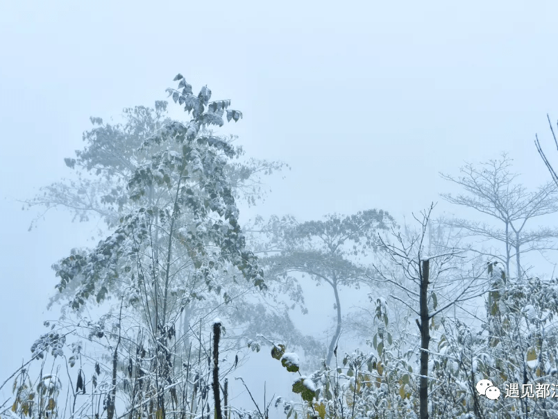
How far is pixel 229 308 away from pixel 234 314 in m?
0.49

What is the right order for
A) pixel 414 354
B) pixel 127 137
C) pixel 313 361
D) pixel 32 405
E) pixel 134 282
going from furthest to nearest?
pixel 313 361
pixel 127 137
pixel 134 282
pixel 414 354
pixel 32 405

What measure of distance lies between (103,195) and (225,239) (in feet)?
38.1

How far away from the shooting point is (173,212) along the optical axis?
517 cm

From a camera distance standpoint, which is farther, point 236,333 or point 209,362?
point 236,333

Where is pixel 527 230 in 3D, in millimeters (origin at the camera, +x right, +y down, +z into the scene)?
(8746, 732, 15126)

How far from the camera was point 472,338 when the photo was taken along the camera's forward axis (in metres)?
3.39

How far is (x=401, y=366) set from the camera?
3.13 meters

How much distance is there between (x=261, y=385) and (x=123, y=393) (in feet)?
85.6

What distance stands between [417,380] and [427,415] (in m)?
1.11

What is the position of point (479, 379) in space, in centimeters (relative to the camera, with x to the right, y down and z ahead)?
(126, 107, 272)

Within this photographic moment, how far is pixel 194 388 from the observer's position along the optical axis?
2294 millimetres

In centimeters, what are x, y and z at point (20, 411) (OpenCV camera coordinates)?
(-147, 115, 249)

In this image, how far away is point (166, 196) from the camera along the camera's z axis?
13.1 m

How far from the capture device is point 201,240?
5.58m

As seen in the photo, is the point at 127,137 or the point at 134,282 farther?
the point at 127,137

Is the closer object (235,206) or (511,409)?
(511,409)

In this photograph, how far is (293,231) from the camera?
16.7 m

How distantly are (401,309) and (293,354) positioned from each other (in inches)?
646

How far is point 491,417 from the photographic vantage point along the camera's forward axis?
246cm

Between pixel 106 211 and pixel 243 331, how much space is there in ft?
22.7

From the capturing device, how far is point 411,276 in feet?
7.96

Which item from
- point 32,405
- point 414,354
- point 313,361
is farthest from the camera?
point 313,361
